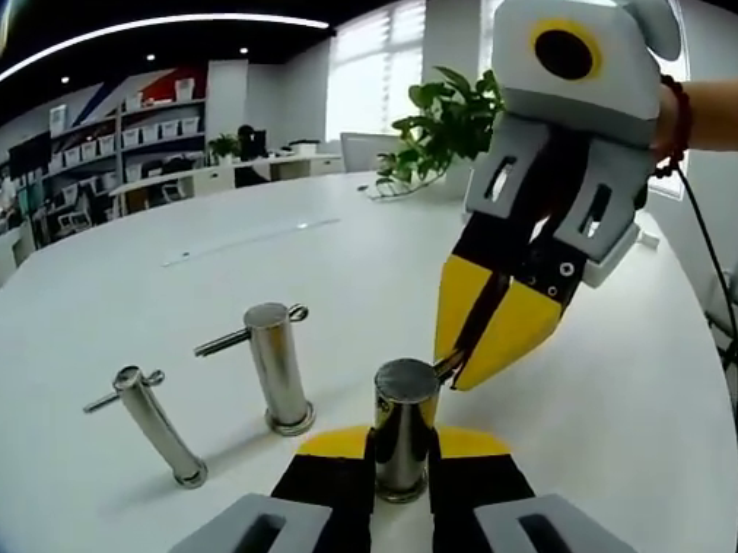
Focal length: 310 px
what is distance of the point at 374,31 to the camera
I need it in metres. It's roughly 3.123 metres from the lens.
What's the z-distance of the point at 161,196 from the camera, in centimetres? Depth: 363.8 centimetres.
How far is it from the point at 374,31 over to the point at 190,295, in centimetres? Around 432.8 centimetres, point to point.
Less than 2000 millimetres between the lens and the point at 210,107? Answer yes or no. No
